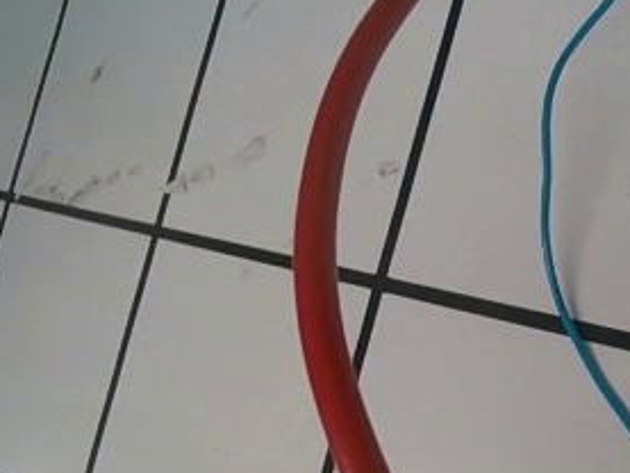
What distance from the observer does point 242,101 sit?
292 millimetres

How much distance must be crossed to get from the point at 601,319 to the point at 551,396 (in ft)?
0.07

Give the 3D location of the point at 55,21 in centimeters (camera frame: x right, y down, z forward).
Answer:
(-10.0, -8.4, 38.6)

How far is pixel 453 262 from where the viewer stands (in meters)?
0.22

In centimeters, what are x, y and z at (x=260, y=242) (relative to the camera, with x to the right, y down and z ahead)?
(-1.5, 0.2, 27.0)

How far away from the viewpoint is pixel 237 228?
27.8cm

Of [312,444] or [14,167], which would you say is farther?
[14,167]

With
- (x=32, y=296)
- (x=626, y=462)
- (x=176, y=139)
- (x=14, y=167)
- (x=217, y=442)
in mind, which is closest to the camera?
(x=626, y=462)

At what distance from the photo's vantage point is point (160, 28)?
0.33 meters

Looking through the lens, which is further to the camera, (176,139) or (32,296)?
(32,296)

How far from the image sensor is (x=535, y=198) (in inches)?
8.14

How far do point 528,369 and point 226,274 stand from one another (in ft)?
0.36

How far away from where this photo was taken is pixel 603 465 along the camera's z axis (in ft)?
0.58

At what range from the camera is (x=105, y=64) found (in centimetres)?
35.3

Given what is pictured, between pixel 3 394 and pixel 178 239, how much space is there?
0.10m

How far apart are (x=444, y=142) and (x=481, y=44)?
2.6 cm

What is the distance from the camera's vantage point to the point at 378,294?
233mm
